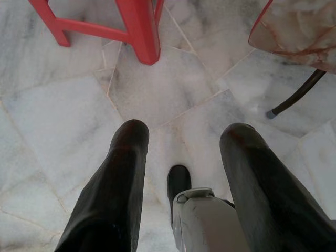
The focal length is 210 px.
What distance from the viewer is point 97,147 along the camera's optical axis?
2.159ft

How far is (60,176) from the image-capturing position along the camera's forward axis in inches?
25.67

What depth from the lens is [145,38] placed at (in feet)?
1.81

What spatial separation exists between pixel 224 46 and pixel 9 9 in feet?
2.39

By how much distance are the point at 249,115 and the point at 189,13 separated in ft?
1.29

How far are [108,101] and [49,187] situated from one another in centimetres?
31.9

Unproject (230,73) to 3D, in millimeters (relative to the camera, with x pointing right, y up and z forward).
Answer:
(199, 170, 687)

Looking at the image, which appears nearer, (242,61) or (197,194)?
(197,194)

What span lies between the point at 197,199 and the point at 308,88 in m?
0.45

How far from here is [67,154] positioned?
65.8 cm

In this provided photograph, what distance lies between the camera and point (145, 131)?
10.1 cm

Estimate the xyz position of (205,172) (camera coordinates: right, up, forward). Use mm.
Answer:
(109, -144, 649)

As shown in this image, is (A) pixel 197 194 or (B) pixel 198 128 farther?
(B) pixel 198 128

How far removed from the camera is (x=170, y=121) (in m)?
0.67

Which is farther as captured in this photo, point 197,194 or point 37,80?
point 37,80

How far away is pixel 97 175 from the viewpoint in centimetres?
6.6

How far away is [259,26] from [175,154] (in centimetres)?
40.9

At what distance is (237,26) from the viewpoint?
706 millimetres

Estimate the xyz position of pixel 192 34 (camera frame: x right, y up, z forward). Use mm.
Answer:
(79, 302, 702)

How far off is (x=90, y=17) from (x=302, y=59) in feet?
2.11

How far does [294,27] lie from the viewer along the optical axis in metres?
0.35
